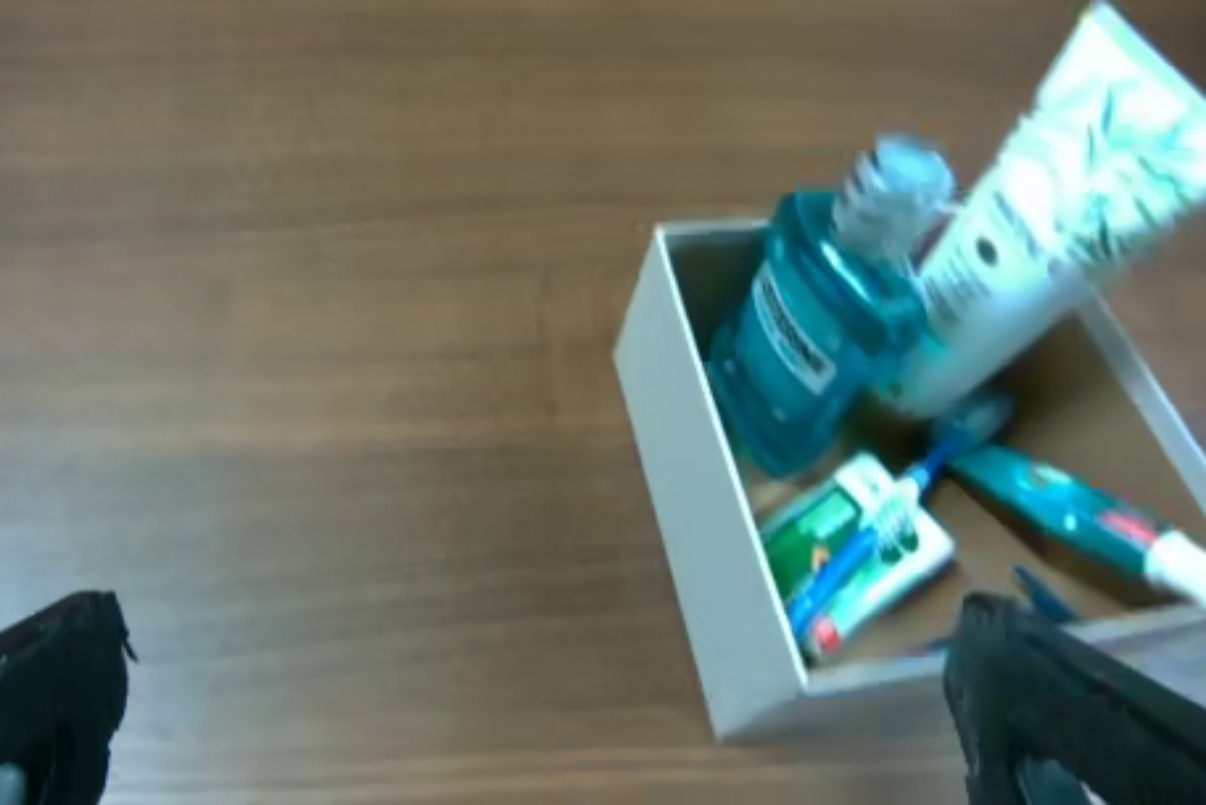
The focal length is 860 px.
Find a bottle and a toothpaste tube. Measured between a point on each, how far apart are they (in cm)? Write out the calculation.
Bottle: at (824, 328), depth ≈ 32.3 cm
Toothpaste tube: at (1125, 154), depth ≈ 27.9 cm
Offset across the image ≈ 10.3 cm
Depth offset = 32.3 - 27.9 = 4.4 cm
Total distance = √(offset across the image² + depth offset²) = √(10.3² + 4.4²) = 11.2 cm
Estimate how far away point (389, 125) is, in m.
0.512
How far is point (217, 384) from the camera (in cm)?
40.6
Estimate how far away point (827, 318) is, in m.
0.320
